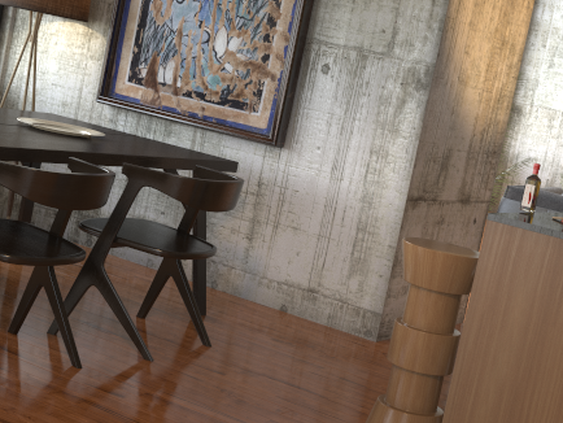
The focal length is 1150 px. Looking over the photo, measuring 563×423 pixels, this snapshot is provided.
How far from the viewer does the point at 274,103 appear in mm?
7934

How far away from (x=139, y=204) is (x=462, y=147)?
7.98 feet

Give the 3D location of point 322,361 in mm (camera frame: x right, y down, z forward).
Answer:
(243, 883, 6806)

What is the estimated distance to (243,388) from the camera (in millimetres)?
5928

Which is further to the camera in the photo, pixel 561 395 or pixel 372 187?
pixel 372 187

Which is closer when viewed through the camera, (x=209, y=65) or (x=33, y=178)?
(x=33, y=178)

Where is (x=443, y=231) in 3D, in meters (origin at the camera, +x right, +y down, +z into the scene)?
(1.15, 0.14, 8.11)

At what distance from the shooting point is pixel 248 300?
8.11m

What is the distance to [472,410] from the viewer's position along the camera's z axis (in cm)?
444

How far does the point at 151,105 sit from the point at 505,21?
2.65 m

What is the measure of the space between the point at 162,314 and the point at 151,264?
4.67ft

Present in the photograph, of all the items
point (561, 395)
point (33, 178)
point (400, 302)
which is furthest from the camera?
point (400, 302)

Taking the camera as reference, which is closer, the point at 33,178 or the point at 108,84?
the point at 33,178

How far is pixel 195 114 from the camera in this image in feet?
27.2

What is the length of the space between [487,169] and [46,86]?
11.5ft

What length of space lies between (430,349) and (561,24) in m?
14.0

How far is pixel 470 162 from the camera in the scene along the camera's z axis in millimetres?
8248

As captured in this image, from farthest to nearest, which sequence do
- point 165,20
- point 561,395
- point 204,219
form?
point 165,20
point 204,219
point 561,395

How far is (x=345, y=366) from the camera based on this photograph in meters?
6.79

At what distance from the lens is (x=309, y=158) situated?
786 cm

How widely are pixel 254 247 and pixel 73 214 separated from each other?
66.2 inches

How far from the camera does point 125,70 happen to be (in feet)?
28.3

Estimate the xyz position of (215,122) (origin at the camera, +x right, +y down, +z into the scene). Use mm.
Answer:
(-463, -633, 8190)
